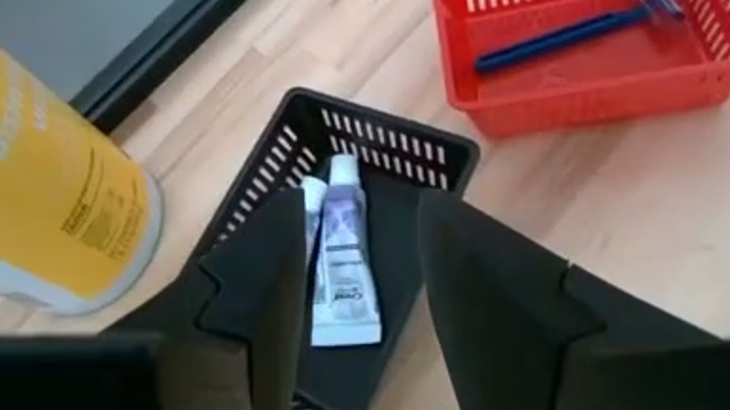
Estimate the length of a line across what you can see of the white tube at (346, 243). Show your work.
Actual size ≈ 10.2 cm
Edge pixels: (346, 153), (346, 346)
Size in pixels = 346 - 153 = 193 px
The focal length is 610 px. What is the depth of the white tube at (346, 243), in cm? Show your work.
Distance from the camera = focal length · actual size / size in pixels = 610 · 10.2 / 193 = 32.2 cm
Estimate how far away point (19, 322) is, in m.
0.387
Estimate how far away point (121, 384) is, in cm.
3.5
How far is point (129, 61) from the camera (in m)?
0.447
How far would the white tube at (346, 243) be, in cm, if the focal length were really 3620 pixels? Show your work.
Distance from the camera = focal length · actual size / size in pixels = 3620 · 10.2 / 193 = 191.3 cm
